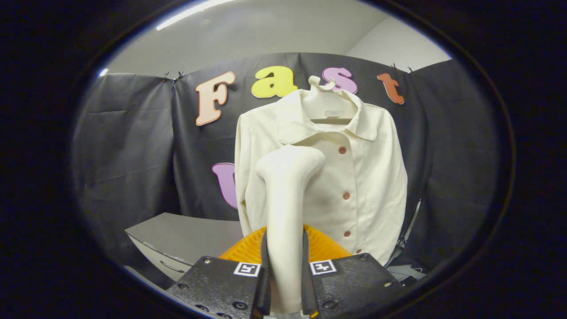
Input: Please tell me the depth of the cream button-up shirt located at (x=363, y=177) as seen from the camera. Give it in centimetres. Tell me briefly.
Output: Around 26.4 cm.
Input: Please tell me the depth of the spot at pixel (x=339, y=255) as seen from the camera. Give it in centimetres. Tell me briefly.
Output: Around 7.4 cm.
Input: Please tell me the depth of the spot at pixel (x=394, y=93) as seen from the camera. Give it in centimetres. Tell me briefly.
Output: Around 61.3 cm.
